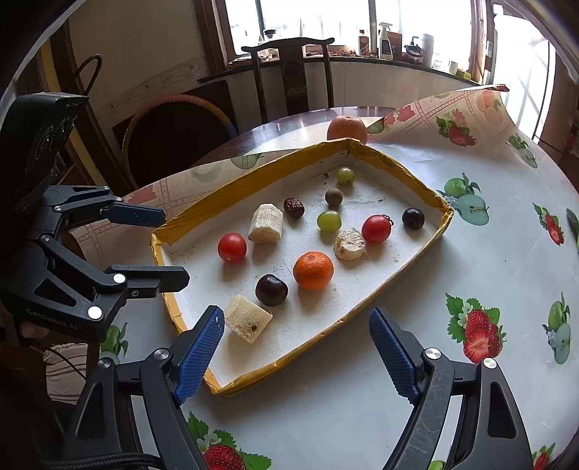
<question>What should the robot do to move the shallow yellow-rimmed tray at [383, 188] to where the cherry tomato at [232, 247] is? Give the distances along the camera's left/right, up/down and forward/back.</question>
<answer>18.3 cm to the left / 8.1 cm down / 6.7 cm back</answer>
<question>Considering only the image's vertical axis, to reach the shallow yellow-rimmed tray at [383, 188], which way does the small orange fruit at [312, 268] need to move?</question>
<answer>Up</answer>
<question>Thinking about the shallow yellow-rimmed tray at [383, 188], would the small orange fruit at [312, 268] need to go farther away from the camera or closer to the camera to end up in the same spot?</question>
<answer>Farther</answer>
<question>Given a maximum jaw aperture of 2 cm, is the small orange fruit at [312, 268] narrow enough to be grasped between the jaws? Yes or no?</question>
<answer>No</answer>
<question>Does the cherry tomato at [232, 247] have a width larger than 4 cm? Yes or no?</question>
<answer>No</answer>
